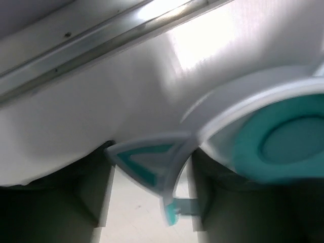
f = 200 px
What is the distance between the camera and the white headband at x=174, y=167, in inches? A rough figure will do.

Approximately 5 inches.

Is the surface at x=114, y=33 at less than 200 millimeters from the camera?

Yes.

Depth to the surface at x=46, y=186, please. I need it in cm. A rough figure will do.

Approximately 6 centimeters.

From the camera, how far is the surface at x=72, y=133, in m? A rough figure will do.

Approximately 0.14 meters.

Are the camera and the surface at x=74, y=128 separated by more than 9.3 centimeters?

Yes.

